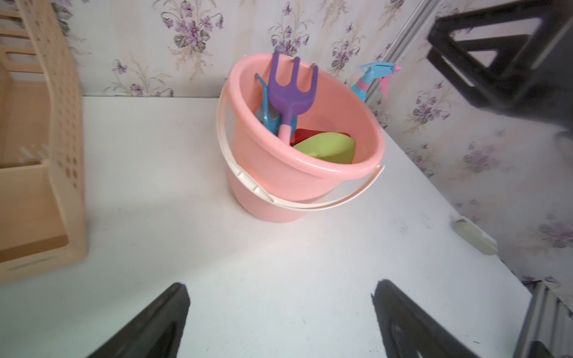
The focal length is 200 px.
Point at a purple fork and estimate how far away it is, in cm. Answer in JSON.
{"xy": [293, 101], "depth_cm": 27.4}
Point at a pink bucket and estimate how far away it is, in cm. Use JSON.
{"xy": [289, 175], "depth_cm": 21.4}
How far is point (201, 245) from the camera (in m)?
0.29
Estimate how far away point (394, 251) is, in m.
0.41
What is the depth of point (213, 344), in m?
0.23
